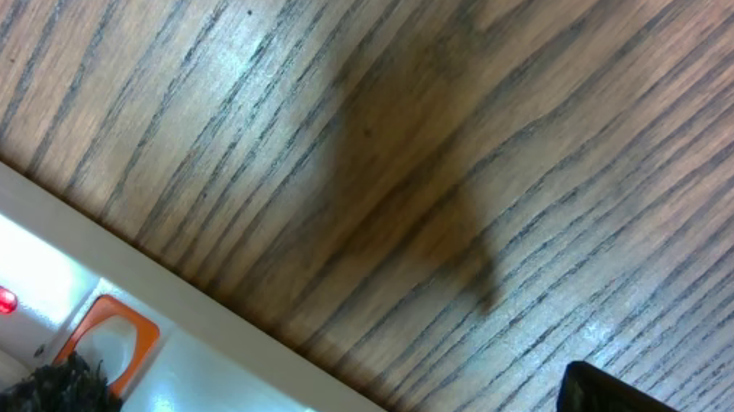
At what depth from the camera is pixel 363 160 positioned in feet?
0.360

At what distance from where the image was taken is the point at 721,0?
0.104 m

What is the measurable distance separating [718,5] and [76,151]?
0.146 meters

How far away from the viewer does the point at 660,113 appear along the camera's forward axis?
110 millimetres

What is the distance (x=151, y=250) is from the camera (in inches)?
4.50

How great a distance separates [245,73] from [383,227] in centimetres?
4.8

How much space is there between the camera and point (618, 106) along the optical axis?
0.109 m

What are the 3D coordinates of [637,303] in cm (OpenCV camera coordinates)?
(6.7, 2.4, 12.1)

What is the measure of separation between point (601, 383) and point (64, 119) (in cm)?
12.5

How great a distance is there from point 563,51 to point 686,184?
4.4 cm

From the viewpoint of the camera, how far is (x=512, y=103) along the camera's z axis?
4.24 inches

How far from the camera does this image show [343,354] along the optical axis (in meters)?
0.123

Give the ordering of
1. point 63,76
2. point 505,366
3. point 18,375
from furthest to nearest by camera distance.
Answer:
point 505,366 > point 63,76 > point 18,375

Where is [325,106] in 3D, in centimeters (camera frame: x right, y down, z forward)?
(-1.0, -2.3, 10.7)

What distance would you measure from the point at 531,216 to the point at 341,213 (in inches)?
1.78

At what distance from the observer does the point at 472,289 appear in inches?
4.69

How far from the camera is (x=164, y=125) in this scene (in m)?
0.106

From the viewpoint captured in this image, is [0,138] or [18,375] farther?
[0,138]

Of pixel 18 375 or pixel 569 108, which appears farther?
pixel 569 108

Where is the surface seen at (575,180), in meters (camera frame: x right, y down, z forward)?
(0.048, -0.006, 0.113)

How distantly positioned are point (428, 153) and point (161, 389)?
79 millimetres

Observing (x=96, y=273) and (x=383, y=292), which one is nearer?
(x=96, y=273)

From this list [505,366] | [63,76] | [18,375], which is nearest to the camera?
[18,375]
